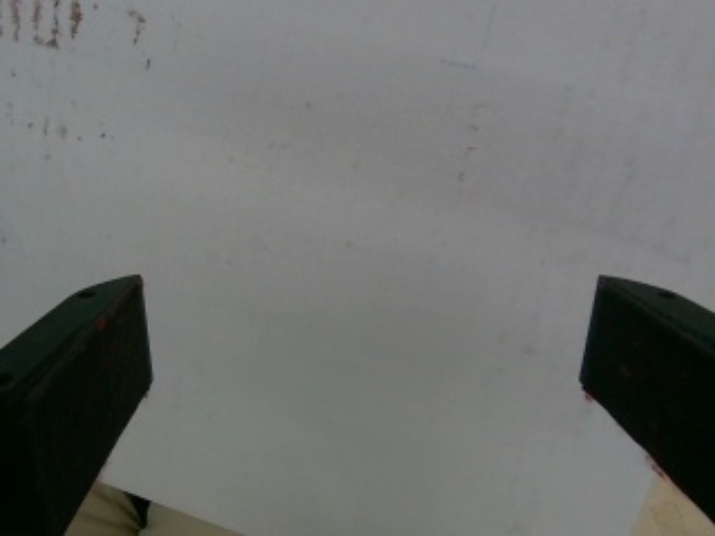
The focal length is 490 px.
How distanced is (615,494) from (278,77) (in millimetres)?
247

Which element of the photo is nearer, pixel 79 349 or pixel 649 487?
pixel 79 349

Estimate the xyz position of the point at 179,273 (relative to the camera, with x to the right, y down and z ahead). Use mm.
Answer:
(-91, 3, 241)

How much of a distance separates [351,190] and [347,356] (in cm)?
8.0

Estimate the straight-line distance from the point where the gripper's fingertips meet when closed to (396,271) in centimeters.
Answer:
11.6

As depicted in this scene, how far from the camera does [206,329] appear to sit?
0.24 meters

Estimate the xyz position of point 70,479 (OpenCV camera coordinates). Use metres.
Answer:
(-0.039, 0.029, 0.063)

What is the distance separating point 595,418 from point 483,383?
0.05m

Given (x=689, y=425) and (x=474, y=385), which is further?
(x=474, y=385)

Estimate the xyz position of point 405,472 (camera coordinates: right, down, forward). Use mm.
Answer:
(23, 102, 244)

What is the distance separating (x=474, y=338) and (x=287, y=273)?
9.3 cm

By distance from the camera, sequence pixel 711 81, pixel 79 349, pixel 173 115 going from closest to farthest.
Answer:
pixel 79 349 → pixel 711 81 → pixel 173 115

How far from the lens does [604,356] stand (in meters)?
0.09

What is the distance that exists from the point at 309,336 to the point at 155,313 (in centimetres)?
8.3

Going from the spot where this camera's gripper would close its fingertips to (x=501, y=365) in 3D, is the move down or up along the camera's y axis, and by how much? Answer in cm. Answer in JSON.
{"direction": "down", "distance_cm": 3.8}

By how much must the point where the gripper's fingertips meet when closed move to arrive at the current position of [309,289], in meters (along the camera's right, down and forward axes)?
(-0.023, 0.004, 0.121)

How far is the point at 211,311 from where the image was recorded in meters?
0.24

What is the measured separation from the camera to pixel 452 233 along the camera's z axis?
0.728ft

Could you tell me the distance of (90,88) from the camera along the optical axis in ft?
0.76

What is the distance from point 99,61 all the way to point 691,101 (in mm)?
263

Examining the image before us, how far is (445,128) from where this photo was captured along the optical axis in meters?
0.21

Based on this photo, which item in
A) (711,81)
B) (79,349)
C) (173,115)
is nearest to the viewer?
(79,349)

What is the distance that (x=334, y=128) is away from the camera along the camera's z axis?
0.22 meters

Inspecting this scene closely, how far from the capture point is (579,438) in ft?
0.76

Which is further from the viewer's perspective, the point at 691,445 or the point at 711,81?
the point at 711,81

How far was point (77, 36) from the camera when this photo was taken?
22.8cm

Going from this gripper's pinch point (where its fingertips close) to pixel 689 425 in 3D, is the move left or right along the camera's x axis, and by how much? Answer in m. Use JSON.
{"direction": "right", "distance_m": 0.049}
